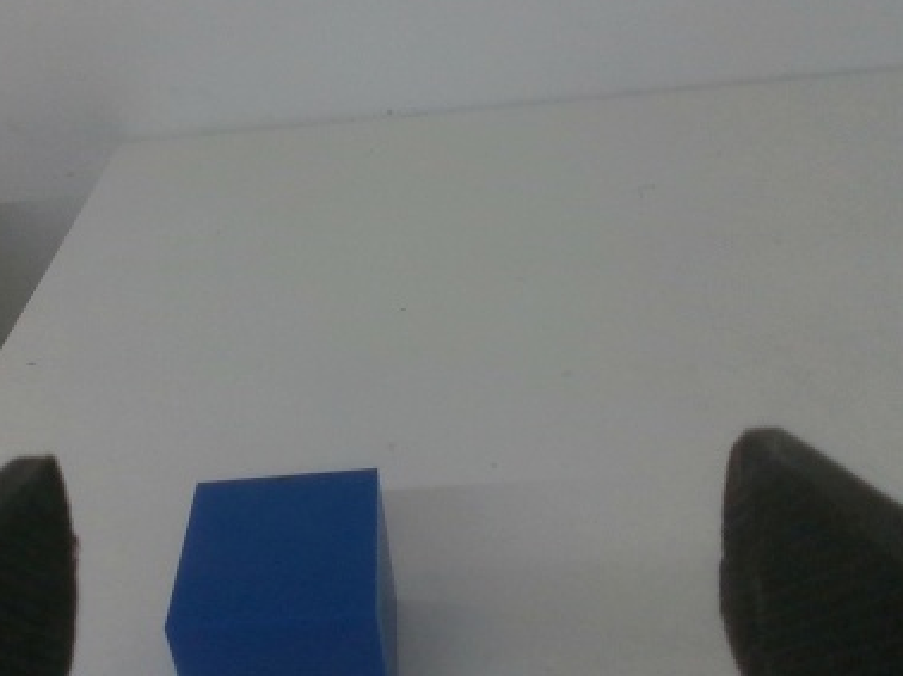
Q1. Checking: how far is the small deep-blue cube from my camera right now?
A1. 260 mm.

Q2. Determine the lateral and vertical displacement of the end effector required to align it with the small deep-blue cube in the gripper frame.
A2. 25 mm to the left, then 102 mm down.

